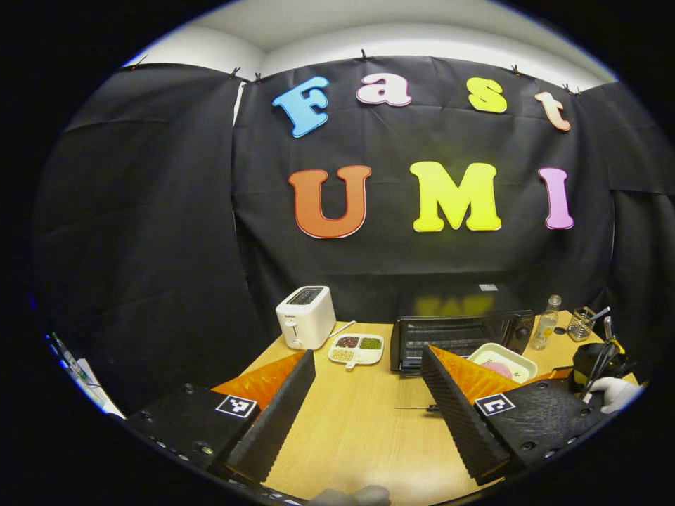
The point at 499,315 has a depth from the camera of 14 inches.
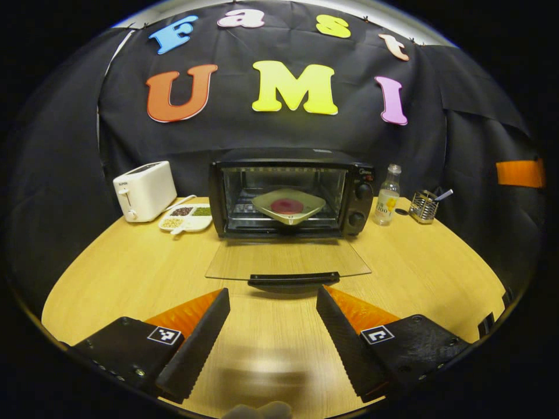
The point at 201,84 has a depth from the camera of 20 inches.
